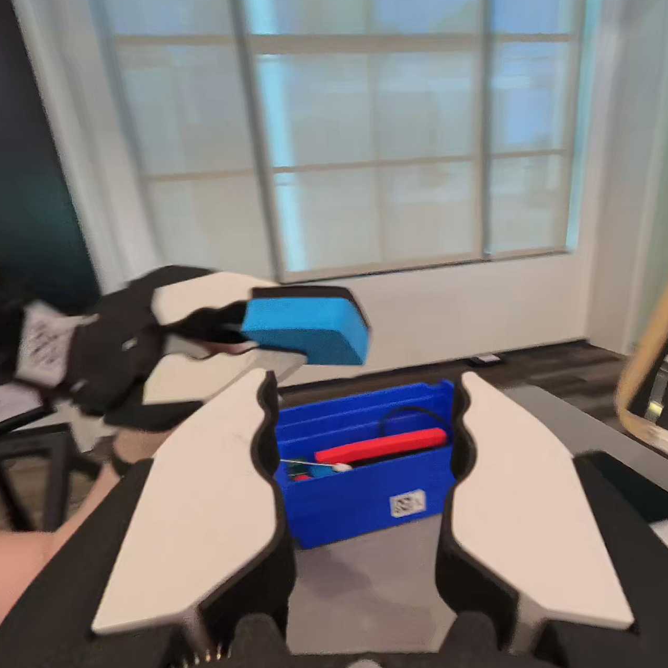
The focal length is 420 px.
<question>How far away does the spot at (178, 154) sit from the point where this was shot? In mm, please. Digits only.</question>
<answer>2789</answer>
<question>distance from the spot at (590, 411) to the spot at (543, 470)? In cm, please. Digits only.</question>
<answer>257.0</answer>
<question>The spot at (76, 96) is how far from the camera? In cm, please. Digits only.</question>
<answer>260.0</answer>
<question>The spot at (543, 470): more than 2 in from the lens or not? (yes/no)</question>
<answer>Yes.</answer>
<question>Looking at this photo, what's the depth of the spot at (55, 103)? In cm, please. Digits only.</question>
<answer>250.4</answer>
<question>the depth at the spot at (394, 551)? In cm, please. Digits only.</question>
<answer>44.6</answer>
